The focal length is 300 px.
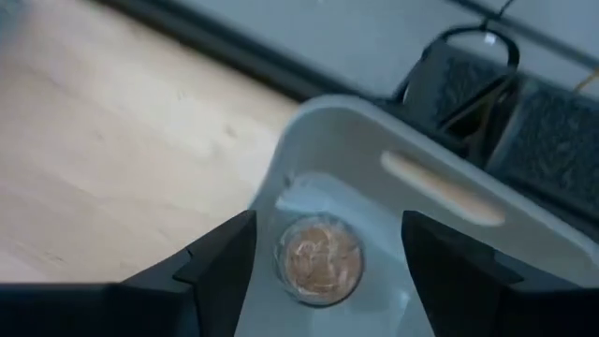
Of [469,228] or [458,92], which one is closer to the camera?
[469,228]

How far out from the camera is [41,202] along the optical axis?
0.579 ft

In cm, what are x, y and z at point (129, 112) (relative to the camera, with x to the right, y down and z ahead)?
(-11.1, -3.7, 19.4)

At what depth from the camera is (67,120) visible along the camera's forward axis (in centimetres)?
19.0

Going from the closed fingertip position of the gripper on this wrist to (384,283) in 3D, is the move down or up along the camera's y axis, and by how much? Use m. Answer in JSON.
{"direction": "down", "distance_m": 0.049}

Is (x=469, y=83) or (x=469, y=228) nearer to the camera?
(x=469, y=228)

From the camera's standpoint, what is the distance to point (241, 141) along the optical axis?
19.6 centimetres

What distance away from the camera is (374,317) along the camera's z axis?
0.173 m

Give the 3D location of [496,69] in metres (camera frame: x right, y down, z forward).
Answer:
(0.133, -0.068, 0.204)

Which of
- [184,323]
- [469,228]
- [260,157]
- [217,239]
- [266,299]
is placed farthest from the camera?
[260,157]

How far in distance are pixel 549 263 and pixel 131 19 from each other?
277mm

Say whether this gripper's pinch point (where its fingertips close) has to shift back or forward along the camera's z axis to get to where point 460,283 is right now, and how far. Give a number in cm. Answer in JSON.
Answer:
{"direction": "back", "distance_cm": 3.7}

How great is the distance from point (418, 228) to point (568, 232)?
0.070 meters

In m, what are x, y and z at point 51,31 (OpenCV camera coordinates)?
(-0.169, -0.094, 0.203)

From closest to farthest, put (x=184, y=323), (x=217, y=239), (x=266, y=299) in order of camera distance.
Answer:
(x=184, y=323) < (x=217, y=239) < (x=266, y=299)

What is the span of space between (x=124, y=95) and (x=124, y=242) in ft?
0.311

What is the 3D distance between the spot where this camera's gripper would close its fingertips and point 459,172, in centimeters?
5.5

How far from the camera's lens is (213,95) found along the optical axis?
20.2cm

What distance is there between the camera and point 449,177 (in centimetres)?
12.7

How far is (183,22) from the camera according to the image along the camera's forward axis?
196 millimetres

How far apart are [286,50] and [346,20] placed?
6.2cm

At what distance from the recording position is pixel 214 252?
7.1cm

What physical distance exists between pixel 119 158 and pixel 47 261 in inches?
2.69

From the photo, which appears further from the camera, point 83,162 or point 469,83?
point 469,83

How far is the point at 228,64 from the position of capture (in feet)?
0.675

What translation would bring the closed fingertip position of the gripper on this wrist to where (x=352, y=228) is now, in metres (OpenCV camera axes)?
(0.020, 0.017, 0.073)

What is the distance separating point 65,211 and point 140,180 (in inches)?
1.76
